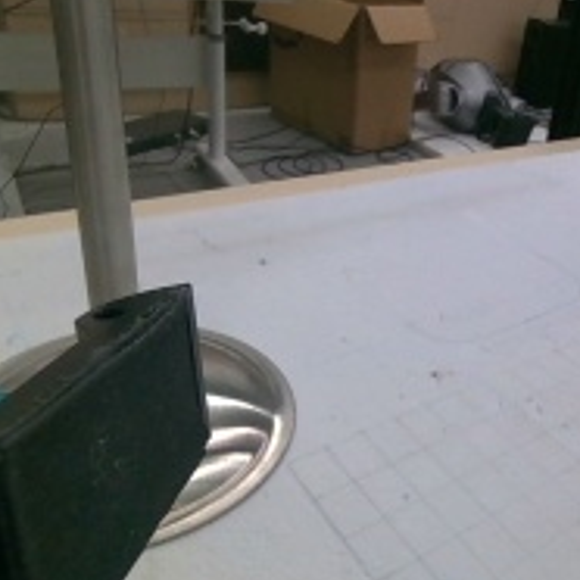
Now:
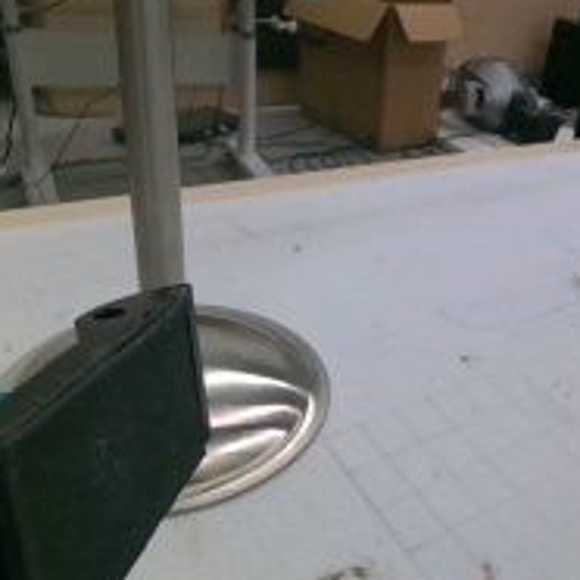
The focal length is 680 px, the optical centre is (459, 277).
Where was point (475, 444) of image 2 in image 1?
[446, 465]
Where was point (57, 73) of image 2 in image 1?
[19, 76]
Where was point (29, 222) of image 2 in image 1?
out of view
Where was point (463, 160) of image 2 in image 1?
[434, 166]
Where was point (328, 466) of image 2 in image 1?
[294, 493]
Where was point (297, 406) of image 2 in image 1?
[263, 429]
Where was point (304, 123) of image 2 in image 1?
[276, 125]
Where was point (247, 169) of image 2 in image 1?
[218, 174]
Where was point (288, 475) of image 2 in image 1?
[251, 504]
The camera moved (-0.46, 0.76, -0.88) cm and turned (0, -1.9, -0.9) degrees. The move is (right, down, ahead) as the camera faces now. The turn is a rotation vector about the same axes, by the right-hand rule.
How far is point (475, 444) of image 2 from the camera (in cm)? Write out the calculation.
In image 1: (446, 465)
Lens distortion: small
Corrected for the turn = (446, 465) rotated by (0, 1.9, 0.9) degrees = (466, 465)
Parallax in y = 465 - 444 = 21 px
Pixels from centre = 465 - 277 = 188 px
Depth = (focal length * move down - pixels from centre * move ahead) / parallax = (680 * 0.76 - 188 * (-0.88)) / 21 = (516.8 - (-165.44)) / 21 = 682.24 / 21 = 32.5 cm
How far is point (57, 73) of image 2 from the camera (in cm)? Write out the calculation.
In image 1: (19, 76)
Lens distortion: small
Corrected for the turn = (19, 76) rotated by (0, 1.9, 0.9) degrees = (53, 74)
Parallax in x = 53 - 57 = -4 px, too small to triangulate
Estimated depth: about 177.8 cm
